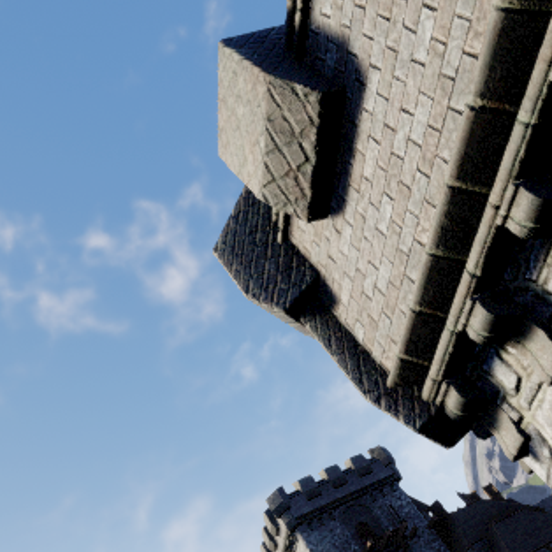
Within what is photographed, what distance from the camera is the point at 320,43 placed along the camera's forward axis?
5.54 m

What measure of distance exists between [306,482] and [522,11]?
44.8m

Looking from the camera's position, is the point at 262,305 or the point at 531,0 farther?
the point at 262,305

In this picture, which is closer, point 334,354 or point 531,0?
point 531,0

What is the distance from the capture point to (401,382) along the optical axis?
5.53 meters

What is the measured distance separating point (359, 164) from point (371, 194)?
0.32 meters

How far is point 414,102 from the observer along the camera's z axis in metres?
4.57

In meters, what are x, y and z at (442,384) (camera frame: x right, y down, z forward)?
(1.56, 1.02, 5.17)

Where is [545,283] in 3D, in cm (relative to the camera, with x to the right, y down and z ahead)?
(203, 8, 423)

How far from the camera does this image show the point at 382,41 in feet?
15.6

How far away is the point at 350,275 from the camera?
19.5 ft

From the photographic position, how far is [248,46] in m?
6.19

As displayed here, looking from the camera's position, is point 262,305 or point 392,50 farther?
point 262,305

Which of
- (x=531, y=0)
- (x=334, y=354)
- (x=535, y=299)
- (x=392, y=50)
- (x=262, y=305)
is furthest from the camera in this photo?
(x=262, y=305)

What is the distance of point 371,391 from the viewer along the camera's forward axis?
5733 millimetres

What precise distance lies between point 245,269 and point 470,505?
43.7 metres

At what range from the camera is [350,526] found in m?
42.7

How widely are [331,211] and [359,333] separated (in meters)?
1.33

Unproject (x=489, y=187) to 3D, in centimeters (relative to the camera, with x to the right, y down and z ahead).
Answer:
(158, -63, 421)

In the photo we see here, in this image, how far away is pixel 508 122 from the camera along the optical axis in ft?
12.9

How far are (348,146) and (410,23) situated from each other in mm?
1292

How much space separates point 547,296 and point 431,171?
1307 mm

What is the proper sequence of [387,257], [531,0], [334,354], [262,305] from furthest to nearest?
[262,305]
[334,354]
[387,257]
[531,0]
